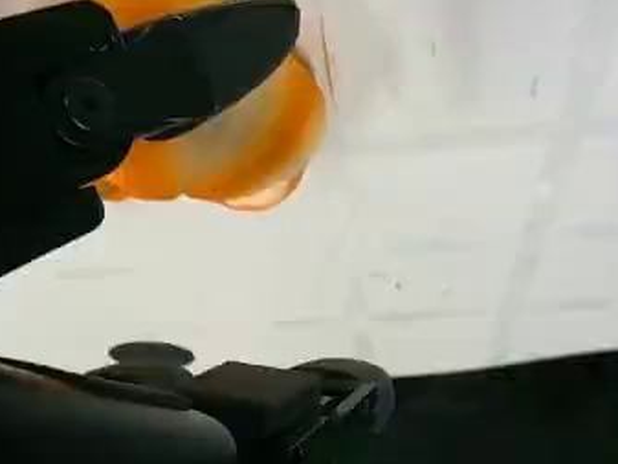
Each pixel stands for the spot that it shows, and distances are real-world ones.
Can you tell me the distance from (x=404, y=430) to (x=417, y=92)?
2.010 ft

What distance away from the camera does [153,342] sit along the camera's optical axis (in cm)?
44.4

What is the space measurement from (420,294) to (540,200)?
0.332 ft

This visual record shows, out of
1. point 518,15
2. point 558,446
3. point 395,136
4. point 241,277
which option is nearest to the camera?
point 518,15

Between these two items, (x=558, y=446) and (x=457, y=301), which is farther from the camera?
(x=558, y=446)

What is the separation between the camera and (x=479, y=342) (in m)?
0.465

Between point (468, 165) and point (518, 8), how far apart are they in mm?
79

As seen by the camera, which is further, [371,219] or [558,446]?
[558,446]

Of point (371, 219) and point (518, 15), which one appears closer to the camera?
point (518, 15)

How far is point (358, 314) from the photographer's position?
1.361 feet

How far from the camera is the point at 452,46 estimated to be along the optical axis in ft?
0.760

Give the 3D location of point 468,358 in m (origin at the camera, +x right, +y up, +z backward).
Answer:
(0.107, -0.086, -0.493)

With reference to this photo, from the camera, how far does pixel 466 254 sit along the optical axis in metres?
0.354

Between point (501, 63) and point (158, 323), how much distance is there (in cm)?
25.8

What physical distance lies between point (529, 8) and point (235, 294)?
0.716 feet

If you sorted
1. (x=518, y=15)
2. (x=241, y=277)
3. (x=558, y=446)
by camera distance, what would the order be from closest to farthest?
1. (x=518, y=15)
2. (x=241, y=277)
3. (x=558, y=446)

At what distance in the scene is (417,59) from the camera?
236mm

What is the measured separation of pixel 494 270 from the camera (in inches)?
14.64

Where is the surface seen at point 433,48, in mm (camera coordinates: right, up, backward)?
(39, 57, -232)

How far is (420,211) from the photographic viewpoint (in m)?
0.317

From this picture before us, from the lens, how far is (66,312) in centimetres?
40.7

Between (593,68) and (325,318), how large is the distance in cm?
21.9

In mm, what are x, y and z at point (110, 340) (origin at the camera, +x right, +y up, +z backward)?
(-124, -68, -442)
